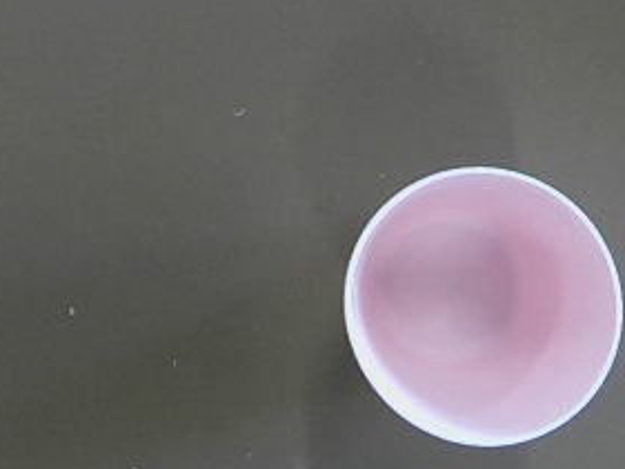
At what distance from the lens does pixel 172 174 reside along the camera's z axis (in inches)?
14.73

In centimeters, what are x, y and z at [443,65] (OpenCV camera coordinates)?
(4.8, -6.2, 37.2)

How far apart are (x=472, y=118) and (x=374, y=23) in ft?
0.16

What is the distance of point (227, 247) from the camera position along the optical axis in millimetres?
374

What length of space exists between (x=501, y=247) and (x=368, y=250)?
0.07 m

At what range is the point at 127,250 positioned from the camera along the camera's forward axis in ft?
1.23

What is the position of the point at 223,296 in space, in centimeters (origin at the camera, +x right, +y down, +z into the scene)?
(-3.2, 2.2, 37.5)

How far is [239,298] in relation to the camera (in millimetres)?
375

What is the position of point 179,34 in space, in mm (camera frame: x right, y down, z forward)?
(-49, -74, 373)

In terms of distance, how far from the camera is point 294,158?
1.225ft

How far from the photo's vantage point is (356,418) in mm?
375

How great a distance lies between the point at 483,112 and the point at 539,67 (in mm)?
26

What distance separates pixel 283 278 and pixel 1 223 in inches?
4.16

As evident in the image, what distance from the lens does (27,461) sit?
0.38m

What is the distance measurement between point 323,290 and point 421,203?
0.06 metres

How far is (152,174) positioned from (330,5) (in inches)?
3.55

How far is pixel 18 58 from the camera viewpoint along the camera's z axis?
14.72 inches

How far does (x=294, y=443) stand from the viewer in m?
0.38
